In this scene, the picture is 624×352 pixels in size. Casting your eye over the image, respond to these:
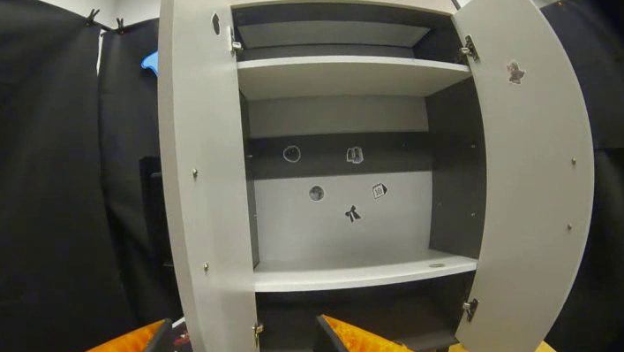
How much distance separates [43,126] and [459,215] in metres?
1.154

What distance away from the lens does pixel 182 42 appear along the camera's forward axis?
0.688 ft

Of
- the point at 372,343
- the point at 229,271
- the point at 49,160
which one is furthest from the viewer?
the point at 49,160

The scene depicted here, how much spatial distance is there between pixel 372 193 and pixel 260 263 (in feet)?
1.173

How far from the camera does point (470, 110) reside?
525 millimetres

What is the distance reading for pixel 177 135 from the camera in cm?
19.6

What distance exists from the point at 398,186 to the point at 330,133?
0.791 feet

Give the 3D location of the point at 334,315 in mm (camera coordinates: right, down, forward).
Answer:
(73, 381, 616)

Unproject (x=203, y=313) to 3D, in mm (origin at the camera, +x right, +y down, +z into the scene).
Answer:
(-91, 137, 207)

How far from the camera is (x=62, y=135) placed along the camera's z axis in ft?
1.983

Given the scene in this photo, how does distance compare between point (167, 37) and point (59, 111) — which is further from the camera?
point (59, 111)

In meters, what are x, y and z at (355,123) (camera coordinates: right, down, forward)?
(0.117, -0.156, 0.726)

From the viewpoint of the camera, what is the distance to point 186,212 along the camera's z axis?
20.2 cm

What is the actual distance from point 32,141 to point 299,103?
774mm

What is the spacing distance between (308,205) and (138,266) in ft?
2.202

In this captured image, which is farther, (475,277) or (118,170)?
(118,170)

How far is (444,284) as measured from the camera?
593 mm

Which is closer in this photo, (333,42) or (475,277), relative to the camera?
(475,277)

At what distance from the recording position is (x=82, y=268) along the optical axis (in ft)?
2.008

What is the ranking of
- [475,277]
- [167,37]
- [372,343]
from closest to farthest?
1. [372,343]
2. [167,37]
3. [475,277]

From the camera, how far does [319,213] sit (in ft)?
2.383

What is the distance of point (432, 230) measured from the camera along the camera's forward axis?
0.740 metres

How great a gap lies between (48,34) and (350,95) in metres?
0.988
